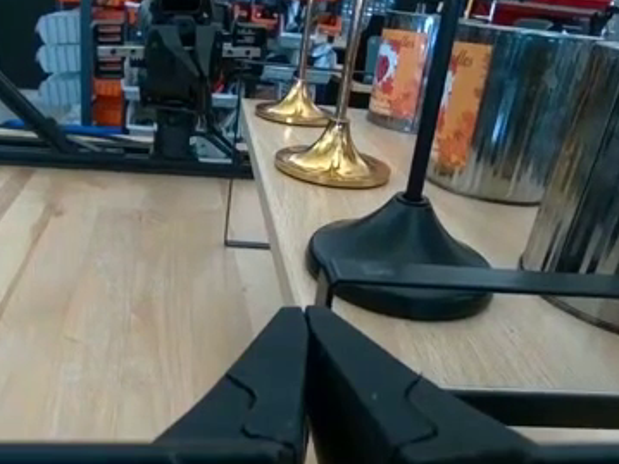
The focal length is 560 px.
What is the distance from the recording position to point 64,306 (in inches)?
16.53

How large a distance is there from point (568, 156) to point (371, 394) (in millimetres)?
173

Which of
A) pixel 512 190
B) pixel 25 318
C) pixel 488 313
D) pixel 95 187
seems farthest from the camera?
pixel 95 187

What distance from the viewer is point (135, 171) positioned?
2.384 feet

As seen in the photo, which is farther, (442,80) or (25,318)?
(25,318)

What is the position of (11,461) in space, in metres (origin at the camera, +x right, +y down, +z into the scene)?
(-0.018, 0.014, 0.032)

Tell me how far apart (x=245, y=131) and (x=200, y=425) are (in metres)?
0.374

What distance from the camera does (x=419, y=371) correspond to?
16.7cm

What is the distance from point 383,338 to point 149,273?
1.143 ft

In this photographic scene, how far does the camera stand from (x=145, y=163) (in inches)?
28.77

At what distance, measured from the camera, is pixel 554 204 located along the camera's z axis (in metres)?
0.219

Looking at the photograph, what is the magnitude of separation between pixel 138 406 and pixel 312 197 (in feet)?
0.565

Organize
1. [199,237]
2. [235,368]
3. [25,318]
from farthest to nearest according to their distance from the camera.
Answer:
[199,237], [25,318], [235,368]

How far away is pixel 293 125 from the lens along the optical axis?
440mm

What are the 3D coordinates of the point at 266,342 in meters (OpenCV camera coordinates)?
(-0.007, 0.017, 0.087)

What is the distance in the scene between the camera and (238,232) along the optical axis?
1.950 ft

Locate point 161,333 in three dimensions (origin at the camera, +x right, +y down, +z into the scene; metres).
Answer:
(-0.112, 0.077, 0.408)

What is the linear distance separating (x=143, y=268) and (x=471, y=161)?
30.3 cm

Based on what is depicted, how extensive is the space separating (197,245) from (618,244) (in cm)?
41.3

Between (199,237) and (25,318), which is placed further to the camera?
(199,237)

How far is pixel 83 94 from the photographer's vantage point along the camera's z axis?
2806 mm

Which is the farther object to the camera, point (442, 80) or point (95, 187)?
point (95, 187)

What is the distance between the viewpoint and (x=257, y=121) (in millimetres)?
431
